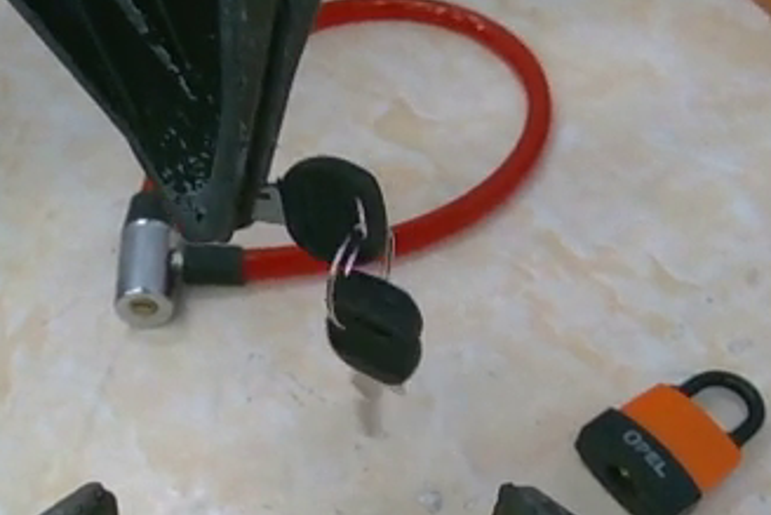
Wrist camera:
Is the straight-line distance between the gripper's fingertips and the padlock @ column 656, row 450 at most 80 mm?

nope

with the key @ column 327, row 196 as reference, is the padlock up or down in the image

down

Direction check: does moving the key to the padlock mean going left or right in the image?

right

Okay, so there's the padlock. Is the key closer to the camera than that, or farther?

closer

